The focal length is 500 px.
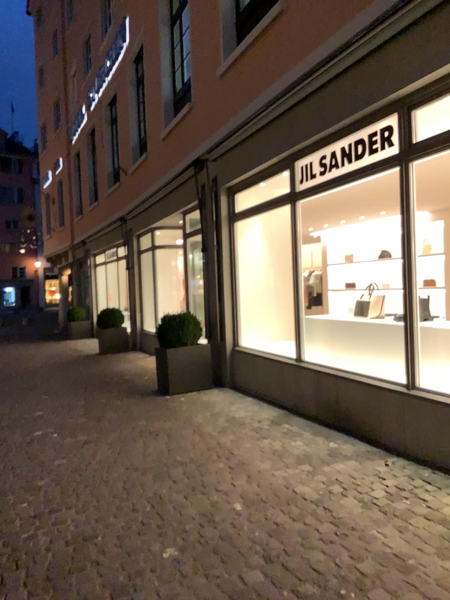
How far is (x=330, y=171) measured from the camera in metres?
4.52

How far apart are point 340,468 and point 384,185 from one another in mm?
2364

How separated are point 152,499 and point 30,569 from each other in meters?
0.84

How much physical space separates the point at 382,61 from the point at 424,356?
6.99 ft

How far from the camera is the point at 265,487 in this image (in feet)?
10.4

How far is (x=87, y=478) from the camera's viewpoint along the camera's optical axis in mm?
3572

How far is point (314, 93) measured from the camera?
4.38 metres

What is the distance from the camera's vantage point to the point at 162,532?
8.79 ft

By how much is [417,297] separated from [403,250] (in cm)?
36

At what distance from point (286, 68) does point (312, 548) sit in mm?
4110

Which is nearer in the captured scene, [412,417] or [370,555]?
[370,555]

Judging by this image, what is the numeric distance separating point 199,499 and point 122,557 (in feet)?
2.26

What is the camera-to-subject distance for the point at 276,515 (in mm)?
2771

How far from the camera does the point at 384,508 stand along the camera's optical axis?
9.06ft

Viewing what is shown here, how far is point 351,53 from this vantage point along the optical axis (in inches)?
145

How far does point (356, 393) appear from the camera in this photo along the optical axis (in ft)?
13.7

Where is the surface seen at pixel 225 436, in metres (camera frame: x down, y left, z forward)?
(1.24, -0.01, 4.32)

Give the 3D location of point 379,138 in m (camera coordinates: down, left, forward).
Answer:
(-1.19, -1.19, 3.82)

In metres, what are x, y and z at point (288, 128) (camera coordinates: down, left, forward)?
(-1.60, -0.63, 4.85)
